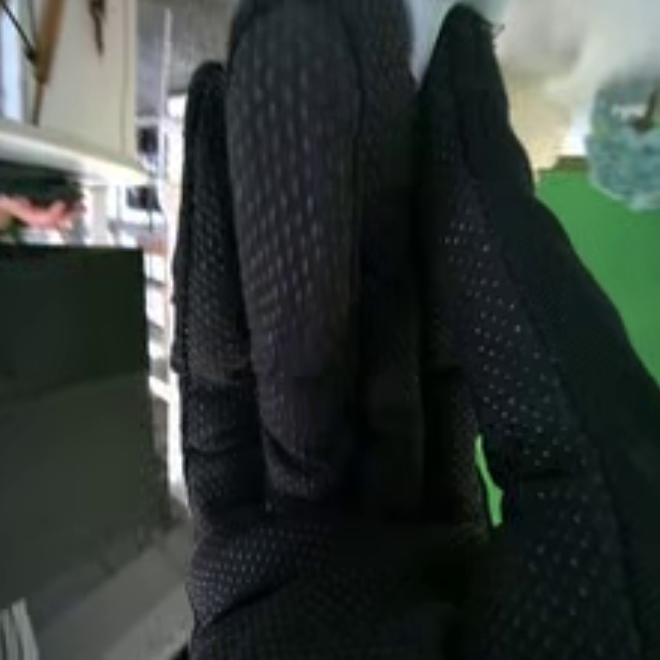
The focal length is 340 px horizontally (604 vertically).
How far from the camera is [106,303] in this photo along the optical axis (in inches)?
27.04

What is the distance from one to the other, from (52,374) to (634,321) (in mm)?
1393

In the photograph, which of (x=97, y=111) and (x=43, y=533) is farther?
(x=97, y=111)

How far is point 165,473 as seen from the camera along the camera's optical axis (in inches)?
157.38

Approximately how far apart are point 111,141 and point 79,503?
1439mm

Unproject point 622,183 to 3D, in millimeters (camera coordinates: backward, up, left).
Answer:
(-162, 40, -144)

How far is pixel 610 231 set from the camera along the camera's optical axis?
36.80 inches

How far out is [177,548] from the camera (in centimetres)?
342.5

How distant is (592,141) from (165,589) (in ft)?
11.709

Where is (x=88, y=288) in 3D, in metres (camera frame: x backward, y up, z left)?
(-0.661, 0.046, 0.473)

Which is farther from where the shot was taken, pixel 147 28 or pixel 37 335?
pixel 147 28

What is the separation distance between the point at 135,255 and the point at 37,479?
291mm

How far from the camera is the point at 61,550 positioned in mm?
641

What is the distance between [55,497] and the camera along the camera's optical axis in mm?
631

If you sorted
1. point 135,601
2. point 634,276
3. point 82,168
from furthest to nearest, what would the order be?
point 135,601
point 634,276
point 82,168

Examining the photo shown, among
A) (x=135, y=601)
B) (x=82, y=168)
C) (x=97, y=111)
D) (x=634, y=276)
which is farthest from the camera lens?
(x=135, y=601)

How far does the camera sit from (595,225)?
37.50 inches

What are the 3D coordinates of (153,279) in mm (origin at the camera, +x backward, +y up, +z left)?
(-4208, 355, 2190)

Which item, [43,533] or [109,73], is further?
[109,73]

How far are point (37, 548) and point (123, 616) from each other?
2.715 meters

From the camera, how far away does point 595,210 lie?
0.950 m

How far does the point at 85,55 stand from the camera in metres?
1.628

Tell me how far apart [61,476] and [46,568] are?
0.311 feet
